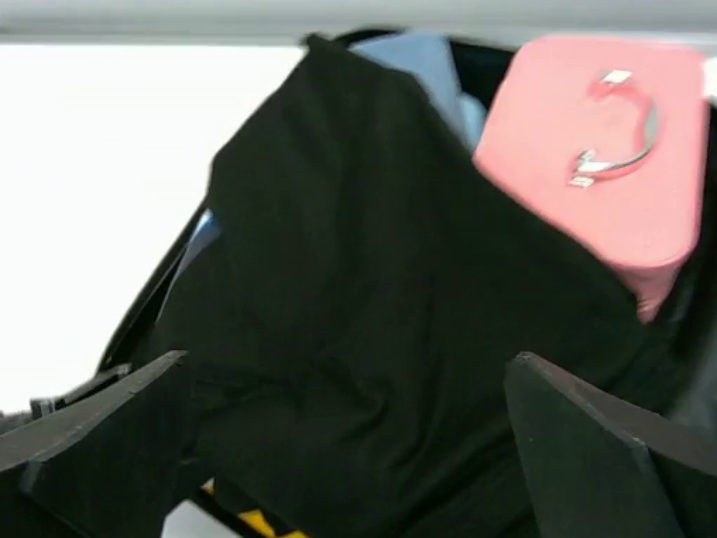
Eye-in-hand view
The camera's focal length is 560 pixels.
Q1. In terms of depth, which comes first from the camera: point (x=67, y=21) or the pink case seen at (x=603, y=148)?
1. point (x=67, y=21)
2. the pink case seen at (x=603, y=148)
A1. 2. the pink case seen at (x=603, y=148)

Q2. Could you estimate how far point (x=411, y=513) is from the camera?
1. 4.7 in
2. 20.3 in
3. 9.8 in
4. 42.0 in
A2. 3. 9.8 in

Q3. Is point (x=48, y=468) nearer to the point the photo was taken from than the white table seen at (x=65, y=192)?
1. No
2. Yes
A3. 2. Yes

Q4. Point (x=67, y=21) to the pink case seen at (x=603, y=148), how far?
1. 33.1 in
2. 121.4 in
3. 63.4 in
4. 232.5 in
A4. 1. 33.1 in

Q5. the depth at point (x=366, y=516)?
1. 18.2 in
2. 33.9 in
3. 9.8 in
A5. 3. 9.8 in

